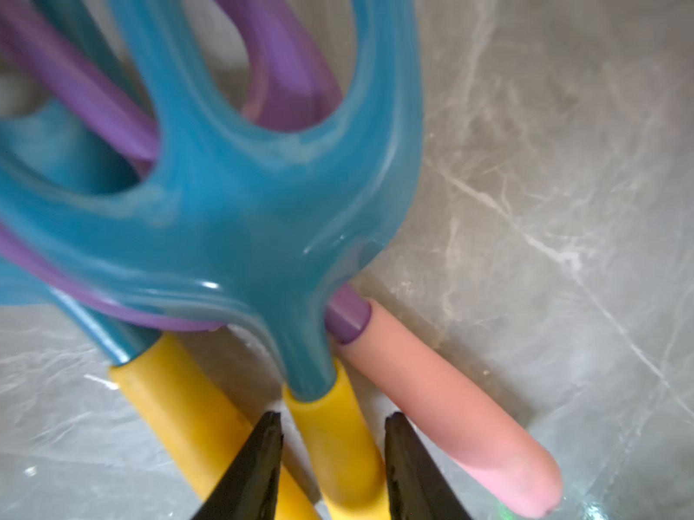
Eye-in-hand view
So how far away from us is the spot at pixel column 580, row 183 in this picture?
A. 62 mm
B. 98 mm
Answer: B
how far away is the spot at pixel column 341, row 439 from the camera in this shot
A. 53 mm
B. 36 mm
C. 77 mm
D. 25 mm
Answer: C
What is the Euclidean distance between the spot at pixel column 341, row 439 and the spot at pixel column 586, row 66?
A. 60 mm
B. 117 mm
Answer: B
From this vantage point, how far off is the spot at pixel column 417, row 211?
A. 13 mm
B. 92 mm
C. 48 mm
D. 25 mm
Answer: B
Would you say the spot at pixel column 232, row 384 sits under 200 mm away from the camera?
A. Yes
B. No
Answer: A
